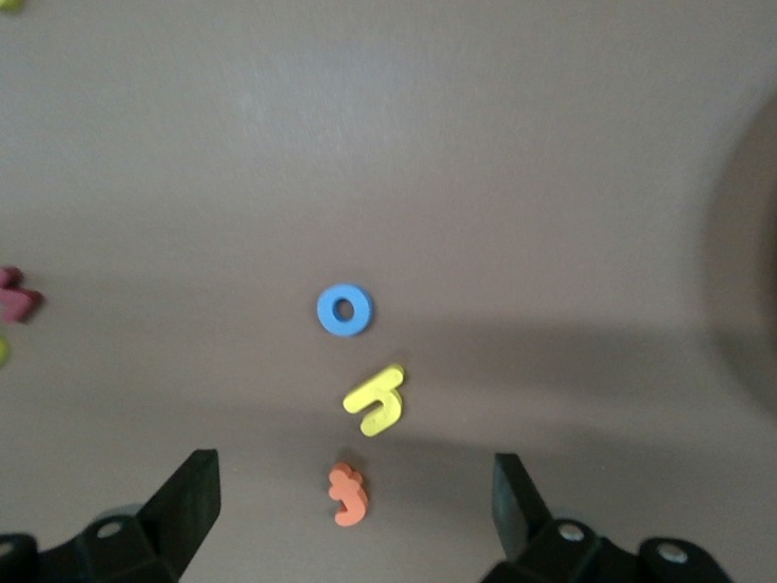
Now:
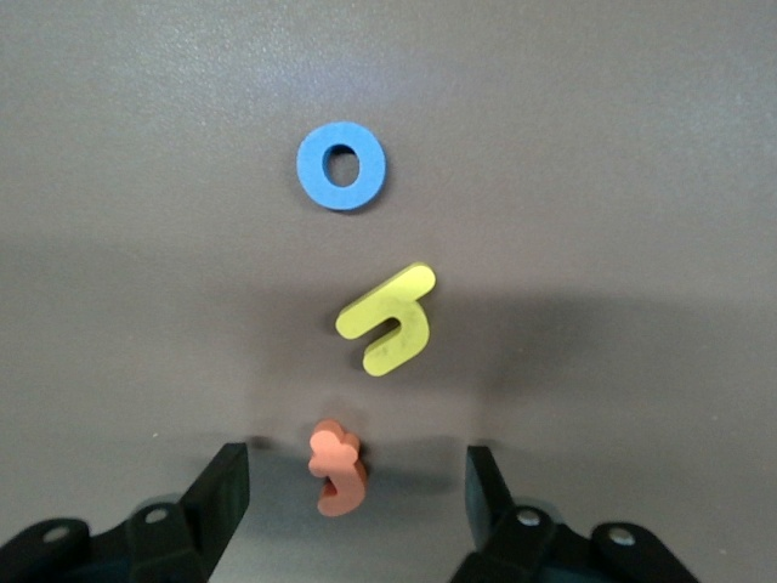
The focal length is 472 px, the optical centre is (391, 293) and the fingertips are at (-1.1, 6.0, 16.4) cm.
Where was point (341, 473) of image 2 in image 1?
[349, 497]
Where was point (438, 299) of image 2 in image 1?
[409, 386]
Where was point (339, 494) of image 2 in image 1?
[349, 511]
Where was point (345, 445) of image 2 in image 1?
[351, 479]
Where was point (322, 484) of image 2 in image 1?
[337, 504]
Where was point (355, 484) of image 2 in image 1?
[359, 504]
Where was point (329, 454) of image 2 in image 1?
[341, 485]
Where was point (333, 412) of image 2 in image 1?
[345, 457]
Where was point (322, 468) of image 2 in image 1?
[337, 494]
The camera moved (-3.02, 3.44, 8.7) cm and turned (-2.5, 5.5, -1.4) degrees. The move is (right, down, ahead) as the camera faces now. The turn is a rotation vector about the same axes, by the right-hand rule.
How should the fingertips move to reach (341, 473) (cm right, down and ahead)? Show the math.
In image 1: (349, 497)
Lens distortion: small
Without the rotation = (349, 497) rotated by (2.5, -5.5, 1.4) degrees = (299, 474)
Parallax in x = 299 − 341 = -42 px
Pixels from centre = 299 − 391 = -92 px
Depth = (focal length × move right − pixels from centre × move ahead) / parallax = (472 × (-3.02) − (-92) × 8.7) / (-42) = (-1425.44 − (-800.4)) / (-42) = -625.04 / (-42) = 14.9 cm
Right of the camera = (x − centre x) × depth / focal length = (341 − 391) × 14.9 / 472 = -1.6 cm
Down from the camera = (y − centre y) × depth / focal length = (473 − 293) × 14.9 / 472 = 5.7 cm
From the fingertips = (right, down, depth) − fingertips = (-1.6, 5.7, 14.9) − (-1.1, 6.0, 16.4) = (-0.5, -0.3, -1.5) cm
Between the fingers? yes
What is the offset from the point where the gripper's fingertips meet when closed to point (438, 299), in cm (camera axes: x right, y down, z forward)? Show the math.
In image 1: (409, 386)
Lens distortion: small
Without the rotation = (409, 386) rotated by (2.5, -5.5, 1.4) degrees = (362, 365)
Parallax in x = 362 − 438 = -76 px
Pixels from centre = 362 − 391 = -29 px
Depth = (focal length × move right − pixels from centre × move ahead) / parallax = (472 × (-3.02) − (-29) × 8.7) / (-76) = (-1425.44 − (-252.3)) / (-76) = -1173.14 / (-76) = 15.4 cm
Right of the camera = (x − centre x) × depth / focal length = (438 − 391) × 15.4 / 472 = 1.5 cm
Down from the camera = (y − centre y) × depth / focal length = (299 − 293) × 15.4 / 472 = 0.2 cm
From the fingertips = (right, down, depth) − fingertips = (1.5, 0.2, 15.4) − (-1.1, 6.0, 16.4) = (2.6, -5.8, -1.0) cm
Between the fingers? no
